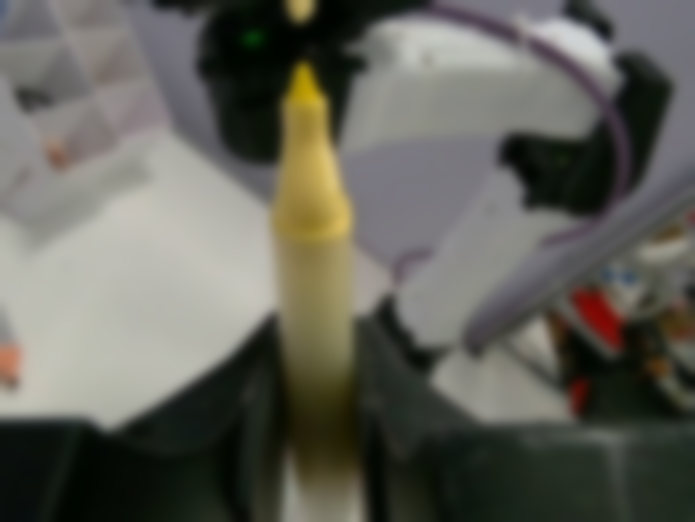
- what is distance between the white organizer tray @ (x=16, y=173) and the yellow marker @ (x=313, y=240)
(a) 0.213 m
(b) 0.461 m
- (b) 0.461 m
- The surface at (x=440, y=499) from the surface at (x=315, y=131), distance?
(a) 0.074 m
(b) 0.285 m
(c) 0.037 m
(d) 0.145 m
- (a) 0.074 m
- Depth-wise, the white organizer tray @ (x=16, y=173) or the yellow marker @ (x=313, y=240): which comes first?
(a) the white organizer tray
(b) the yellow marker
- (b) the yellow marker
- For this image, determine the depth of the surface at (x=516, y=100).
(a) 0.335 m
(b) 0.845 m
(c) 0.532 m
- (a) 0.335 m
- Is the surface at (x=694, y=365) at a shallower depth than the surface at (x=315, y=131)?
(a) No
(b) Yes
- (a) No
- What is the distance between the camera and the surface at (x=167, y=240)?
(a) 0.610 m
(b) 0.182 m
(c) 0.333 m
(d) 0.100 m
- (a) 0.610 m
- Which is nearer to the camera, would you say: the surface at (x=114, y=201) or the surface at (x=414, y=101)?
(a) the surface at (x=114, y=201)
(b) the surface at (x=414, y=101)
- (b) the surface at (x=414, y=101)
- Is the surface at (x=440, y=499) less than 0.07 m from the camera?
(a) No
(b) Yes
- (b) Yes
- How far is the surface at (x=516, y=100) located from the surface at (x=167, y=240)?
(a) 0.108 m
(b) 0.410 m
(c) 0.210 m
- (b) 0.410 m
